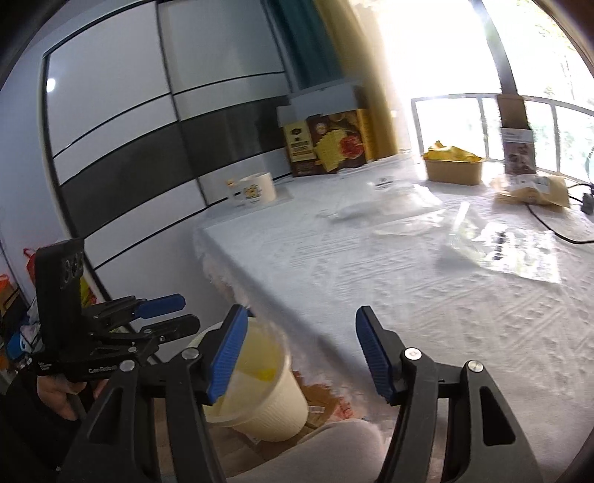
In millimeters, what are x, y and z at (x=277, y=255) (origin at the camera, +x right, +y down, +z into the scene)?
(-33, 9, 345)

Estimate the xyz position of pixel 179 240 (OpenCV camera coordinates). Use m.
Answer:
(-0.468, -0.035, 0.803)

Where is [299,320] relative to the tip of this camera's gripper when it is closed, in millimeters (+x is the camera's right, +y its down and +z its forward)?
(-2, 33, 87)

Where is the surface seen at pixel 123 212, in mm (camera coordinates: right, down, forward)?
(-656, -137, 651)

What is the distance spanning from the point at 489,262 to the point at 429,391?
222 mm

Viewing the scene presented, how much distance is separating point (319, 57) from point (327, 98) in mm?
187

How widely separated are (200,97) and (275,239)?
741 mm

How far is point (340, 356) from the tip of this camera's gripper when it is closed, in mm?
71

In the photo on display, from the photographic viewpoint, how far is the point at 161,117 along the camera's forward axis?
63.0cm

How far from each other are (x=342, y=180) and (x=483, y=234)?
1.610ft

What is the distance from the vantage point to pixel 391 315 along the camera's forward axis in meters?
0.183

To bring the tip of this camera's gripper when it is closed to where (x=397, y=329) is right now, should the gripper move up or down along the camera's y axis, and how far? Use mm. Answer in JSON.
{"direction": "down", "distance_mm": 29}

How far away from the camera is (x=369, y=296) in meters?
0.214

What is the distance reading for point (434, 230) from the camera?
284mm

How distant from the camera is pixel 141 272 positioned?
0.742 metres

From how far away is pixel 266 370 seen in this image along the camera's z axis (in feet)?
1.353

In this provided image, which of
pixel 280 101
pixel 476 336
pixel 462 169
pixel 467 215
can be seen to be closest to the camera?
pixel 476 336

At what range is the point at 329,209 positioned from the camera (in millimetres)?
467

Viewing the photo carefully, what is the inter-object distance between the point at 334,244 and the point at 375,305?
0.478 feet

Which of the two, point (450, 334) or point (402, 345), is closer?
point (402, 345)

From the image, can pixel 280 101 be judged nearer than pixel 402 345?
No

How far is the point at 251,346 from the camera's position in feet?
1.415

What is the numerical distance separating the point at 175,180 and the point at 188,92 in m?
0.364

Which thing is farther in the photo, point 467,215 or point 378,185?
point 378,185

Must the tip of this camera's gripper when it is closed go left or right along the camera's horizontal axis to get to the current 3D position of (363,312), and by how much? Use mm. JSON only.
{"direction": "right", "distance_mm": 31}

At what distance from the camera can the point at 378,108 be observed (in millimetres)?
633

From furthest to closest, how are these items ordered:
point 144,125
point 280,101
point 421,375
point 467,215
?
point 280,101, point 144,125, point 467,215, point 421,375
